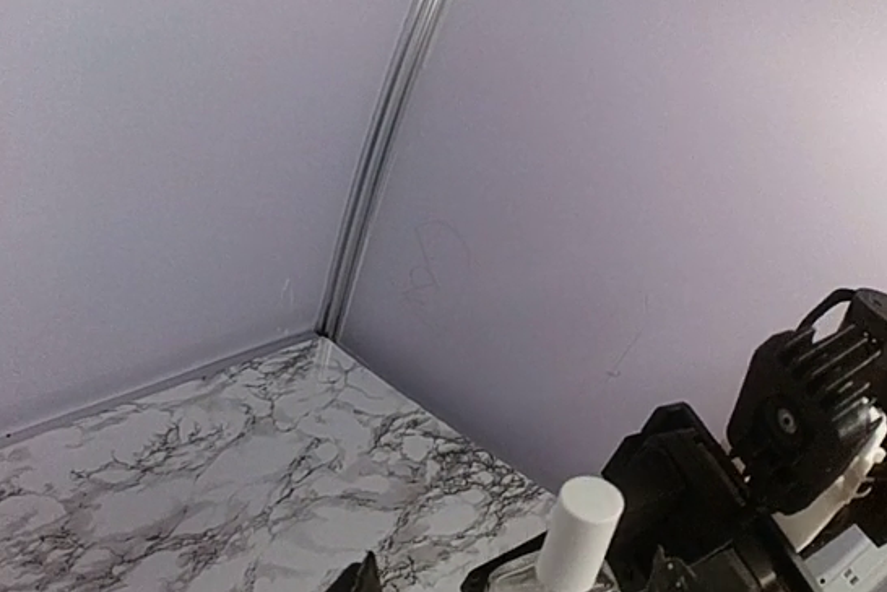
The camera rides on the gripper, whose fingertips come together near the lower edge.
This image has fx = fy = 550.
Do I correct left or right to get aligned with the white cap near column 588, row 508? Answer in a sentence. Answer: I'm going with right.
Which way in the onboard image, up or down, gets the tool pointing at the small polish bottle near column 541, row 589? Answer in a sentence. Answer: Shift down, then it points at the small polish bottle near column 541, row 589.
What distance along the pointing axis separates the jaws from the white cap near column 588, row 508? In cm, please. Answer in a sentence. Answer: The white cap near column 588, row 508 is 2.7 centimeters ahead.
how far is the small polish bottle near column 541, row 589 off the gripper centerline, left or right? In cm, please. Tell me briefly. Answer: 0.7 centimeters to the right, approximately.
